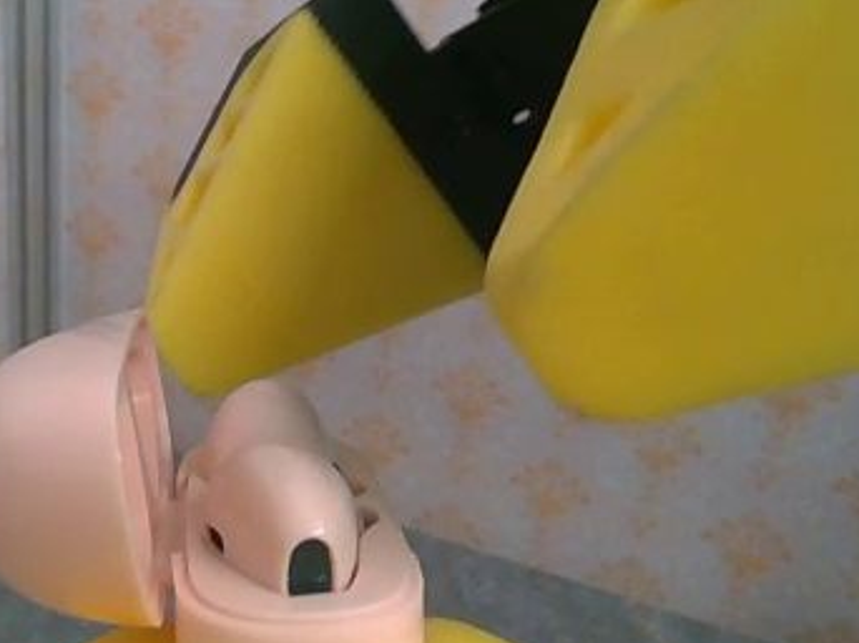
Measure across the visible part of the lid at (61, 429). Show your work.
Actual span ≈ 2.2 cm
Opposite edges: (61, 332), (61, 609)
Span in the image = 609 − 332 = 277 px
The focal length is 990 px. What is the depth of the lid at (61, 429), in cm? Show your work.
Depth = focal length × actual span ÷ span in the image = 990 × 2.2 ÷ 277 = 7.9 cm
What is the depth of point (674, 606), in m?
0.726
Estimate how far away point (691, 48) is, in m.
0.062
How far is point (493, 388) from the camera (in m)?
0.743
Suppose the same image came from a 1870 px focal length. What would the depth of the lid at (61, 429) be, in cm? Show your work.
Depth = focal length × actual span ÷ span in the image = 1870 × 2.2 ÷ 277 = 14.9 cm
